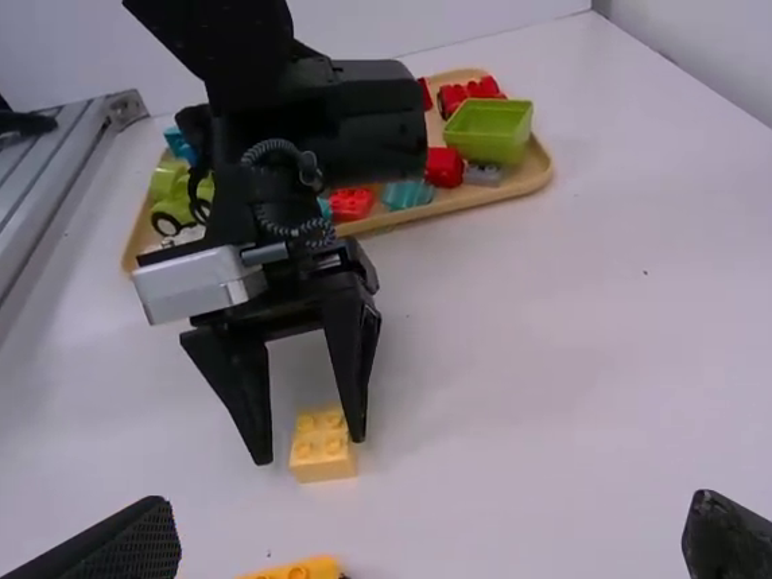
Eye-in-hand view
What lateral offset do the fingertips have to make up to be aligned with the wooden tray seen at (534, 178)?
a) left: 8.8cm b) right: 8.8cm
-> b) right: 8.8cm
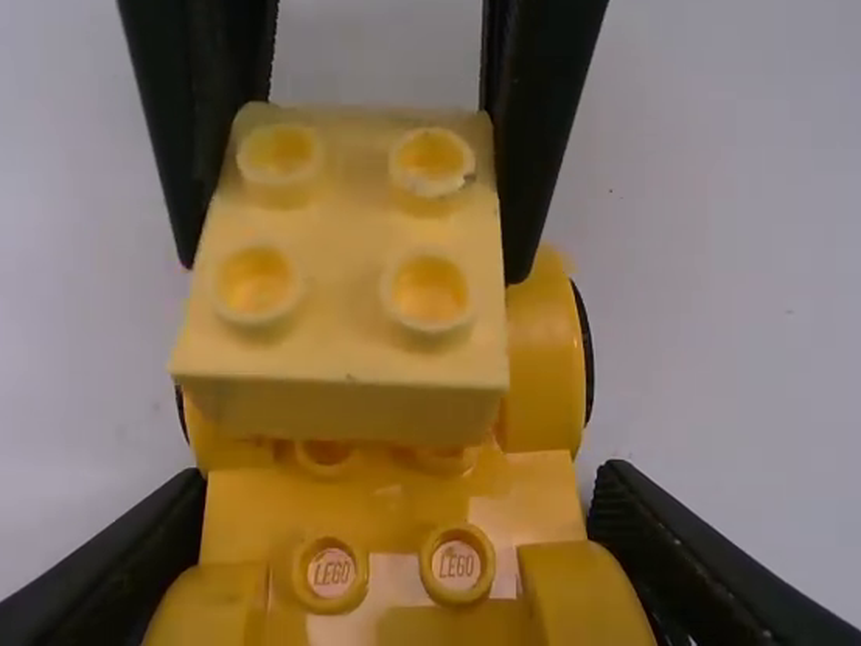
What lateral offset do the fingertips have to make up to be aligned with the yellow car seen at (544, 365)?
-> Right: 1.9cm
